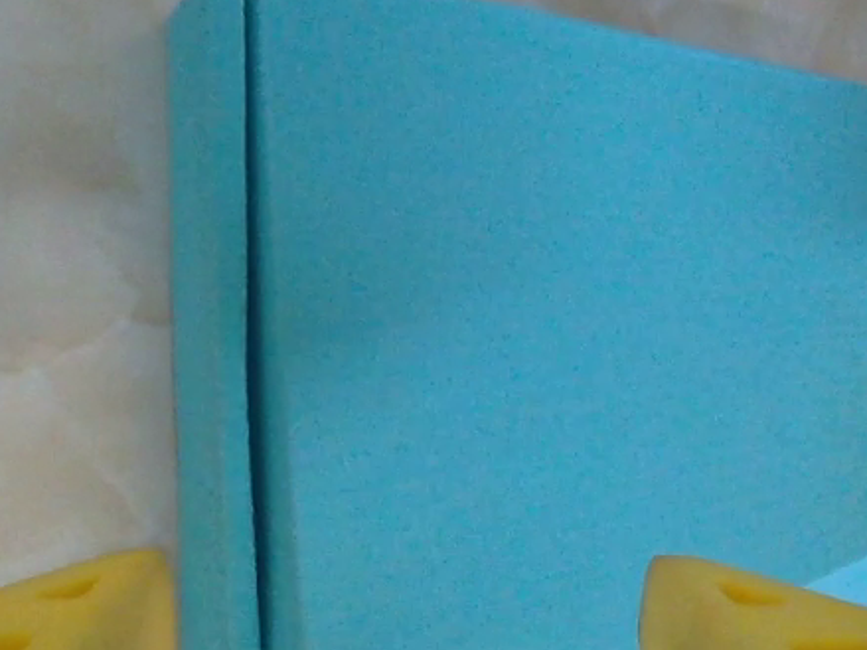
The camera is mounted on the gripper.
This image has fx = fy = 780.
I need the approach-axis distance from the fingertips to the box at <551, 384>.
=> Around 0.054 m
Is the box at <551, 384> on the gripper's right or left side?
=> Right
